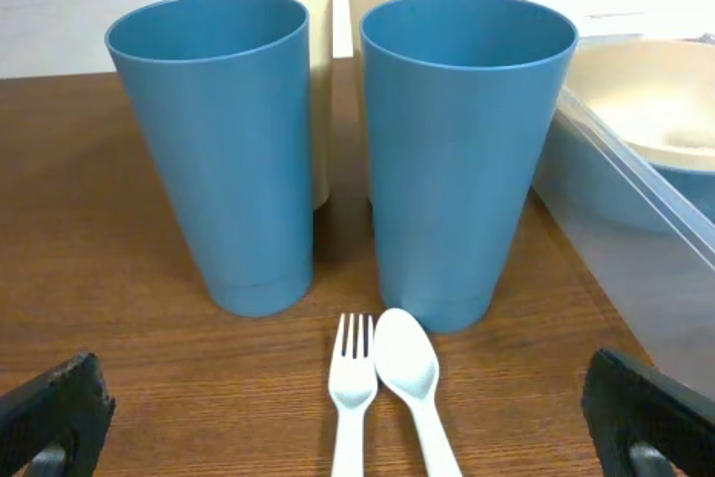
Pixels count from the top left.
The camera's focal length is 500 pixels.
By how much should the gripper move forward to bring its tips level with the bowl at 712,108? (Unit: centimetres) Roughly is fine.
Moving straight along its axis, the tool tip reaches the level of the bowl at 712,108 after 31 centimetres.

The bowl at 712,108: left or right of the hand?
Relative to the end effector, the bowl at 712,108 falls on the right.

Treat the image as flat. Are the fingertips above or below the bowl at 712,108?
In the image, the fingertips are below the bowl at 712,108.

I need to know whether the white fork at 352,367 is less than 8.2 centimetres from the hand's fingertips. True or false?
False.

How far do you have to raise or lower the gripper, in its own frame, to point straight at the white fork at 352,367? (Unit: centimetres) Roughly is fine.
For the arm to point straight at the white fork at 352,367, its up/down shift in the gripper frame is 12 centimetres down.

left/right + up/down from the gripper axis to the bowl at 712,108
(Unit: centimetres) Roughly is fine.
Aligning the claw with the bowl at 712,108 in the gripper's own frame takes 28 centimetres right and 3 centimetres down.

